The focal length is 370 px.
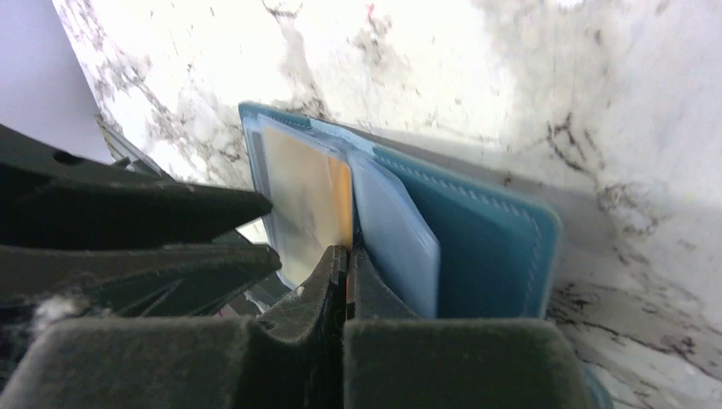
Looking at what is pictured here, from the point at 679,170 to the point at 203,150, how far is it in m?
0.26

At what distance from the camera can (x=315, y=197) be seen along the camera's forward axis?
0.15m

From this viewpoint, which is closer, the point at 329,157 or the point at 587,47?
the point at 587,47

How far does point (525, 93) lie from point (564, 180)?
2.1 centimetres

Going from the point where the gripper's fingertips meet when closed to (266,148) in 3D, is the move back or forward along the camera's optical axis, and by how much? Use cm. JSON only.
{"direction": "forward", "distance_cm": 1.8}

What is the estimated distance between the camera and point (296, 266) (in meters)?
0.19

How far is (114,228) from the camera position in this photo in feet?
0.51

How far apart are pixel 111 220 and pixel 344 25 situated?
12.2 cm

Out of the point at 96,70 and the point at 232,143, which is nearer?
the point at 232,143

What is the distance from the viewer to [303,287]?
0.10 metres

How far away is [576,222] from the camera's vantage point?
8.4cm

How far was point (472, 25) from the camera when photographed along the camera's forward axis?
0.273ft

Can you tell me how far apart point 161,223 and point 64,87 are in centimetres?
53.0

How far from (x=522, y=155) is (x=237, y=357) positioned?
78 mm

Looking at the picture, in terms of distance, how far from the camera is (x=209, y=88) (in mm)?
208

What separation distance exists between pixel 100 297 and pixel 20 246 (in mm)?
61

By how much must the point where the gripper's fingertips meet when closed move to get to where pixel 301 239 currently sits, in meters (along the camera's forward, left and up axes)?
(0.023, 0.023, 0.003)

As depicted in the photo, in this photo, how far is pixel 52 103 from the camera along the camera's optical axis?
523 mm

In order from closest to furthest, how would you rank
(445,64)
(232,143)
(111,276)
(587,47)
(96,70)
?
(587,47) → (445,64) → (111,276) → (232,143) → (96,70)

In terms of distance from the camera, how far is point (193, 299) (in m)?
0.14

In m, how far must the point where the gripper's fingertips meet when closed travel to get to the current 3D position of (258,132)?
0.07

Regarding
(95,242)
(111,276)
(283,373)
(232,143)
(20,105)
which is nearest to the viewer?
(283,373)

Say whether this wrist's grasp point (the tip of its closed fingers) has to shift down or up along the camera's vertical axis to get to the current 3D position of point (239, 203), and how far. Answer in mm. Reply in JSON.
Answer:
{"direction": "up", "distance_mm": 20}

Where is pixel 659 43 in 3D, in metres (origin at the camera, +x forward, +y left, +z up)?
(0.061, -0.050, 0.027)

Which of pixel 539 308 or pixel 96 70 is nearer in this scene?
pixel 539 308

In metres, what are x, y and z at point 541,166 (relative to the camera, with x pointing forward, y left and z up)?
(0.085, -0.041, 0.009)

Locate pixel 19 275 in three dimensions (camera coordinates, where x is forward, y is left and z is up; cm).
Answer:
(10.6, 10.0, -2.0)
